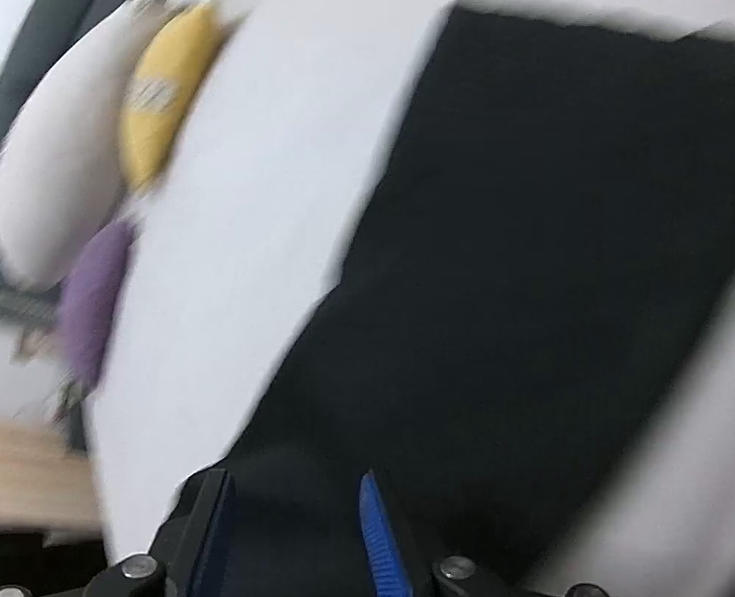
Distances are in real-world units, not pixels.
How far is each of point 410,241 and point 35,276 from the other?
4.632 ft

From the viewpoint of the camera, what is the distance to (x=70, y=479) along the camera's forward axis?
58.65 inches

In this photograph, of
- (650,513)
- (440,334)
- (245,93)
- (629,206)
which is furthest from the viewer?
(245,93)

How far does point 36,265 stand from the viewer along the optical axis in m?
1.14

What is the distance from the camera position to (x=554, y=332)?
14.9 centimetres

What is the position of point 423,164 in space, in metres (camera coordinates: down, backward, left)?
(-0.068, -0.224, -0.029)

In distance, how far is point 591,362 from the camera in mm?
137

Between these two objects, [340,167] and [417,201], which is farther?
[340,167]

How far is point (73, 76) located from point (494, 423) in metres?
1.28

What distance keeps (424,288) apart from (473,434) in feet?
0.22

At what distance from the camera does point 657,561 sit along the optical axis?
0.330 ft

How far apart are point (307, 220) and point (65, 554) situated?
1367 mm

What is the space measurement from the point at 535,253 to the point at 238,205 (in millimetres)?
331

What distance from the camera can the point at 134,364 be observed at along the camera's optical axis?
645mm

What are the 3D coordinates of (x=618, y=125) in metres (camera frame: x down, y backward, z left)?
(-0.068, -0.148, -0.099)

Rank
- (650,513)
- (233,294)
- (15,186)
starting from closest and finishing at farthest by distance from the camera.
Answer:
(650,513)
(233,294)
(15,186)

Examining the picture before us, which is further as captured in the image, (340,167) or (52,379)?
(52,379)

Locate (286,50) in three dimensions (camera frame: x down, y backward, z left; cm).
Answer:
(-28.1, -45.2, 7.8)

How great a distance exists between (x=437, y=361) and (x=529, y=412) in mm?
46

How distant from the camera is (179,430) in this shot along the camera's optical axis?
413 millimetres

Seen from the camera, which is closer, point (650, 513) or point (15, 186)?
point (650, 513)

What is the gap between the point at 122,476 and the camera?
57.5cm

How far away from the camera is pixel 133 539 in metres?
0.48
